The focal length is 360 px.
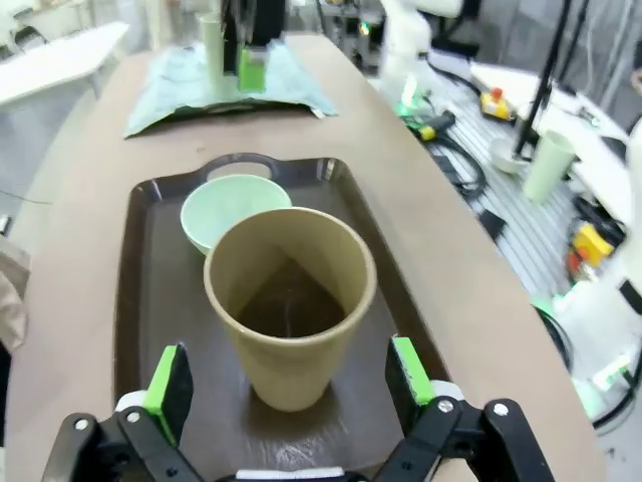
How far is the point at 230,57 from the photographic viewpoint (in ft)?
1.082

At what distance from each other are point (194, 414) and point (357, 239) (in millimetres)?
212

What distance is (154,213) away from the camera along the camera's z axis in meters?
0.434

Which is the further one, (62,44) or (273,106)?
(62,44)

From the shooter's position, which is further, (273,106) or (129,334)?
(273,106)

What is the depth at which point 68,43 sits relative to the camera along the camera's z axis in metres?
1.070

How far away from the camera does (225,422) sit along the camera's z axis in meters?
0.279

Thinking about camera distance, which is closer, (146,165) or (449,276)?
(449,276)

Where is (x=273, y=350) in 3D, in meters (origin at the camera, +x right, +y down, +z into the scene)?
(-0.019, 0.048, 0.165)

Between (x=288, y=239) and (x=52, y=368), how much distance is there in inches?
11.32

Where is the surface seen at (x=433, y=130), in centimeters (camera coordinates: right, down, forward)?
(29.3, -29.0, 82.5)

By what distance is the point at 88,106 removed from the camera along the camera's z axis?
2.421 m

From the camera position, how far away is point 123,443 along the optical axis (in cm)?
8.2

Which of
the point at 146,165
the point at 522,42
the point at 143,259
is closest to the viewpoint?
the point at 143,259

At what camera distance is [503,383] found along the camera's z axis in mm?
313

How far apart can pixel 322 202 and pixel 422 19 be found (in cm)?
68.9

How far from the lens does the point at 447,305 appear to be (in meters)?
0.374

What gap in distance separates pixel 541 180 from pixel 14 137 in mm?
2998

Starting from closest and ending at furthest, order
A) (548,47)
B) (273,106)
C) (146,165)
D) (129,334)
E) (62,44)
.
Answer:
(129,334), (146,165), (273,106), (62,44), (548,47)

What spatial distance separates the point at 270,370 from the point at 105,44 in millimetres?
1329

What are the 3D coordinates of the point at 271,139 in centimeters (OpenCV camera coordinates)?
(-6.7, -17.4, 55.9)

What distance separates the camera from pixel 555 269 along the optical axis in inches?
23.80

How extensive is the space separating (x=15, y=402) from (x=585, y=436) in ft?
1.933
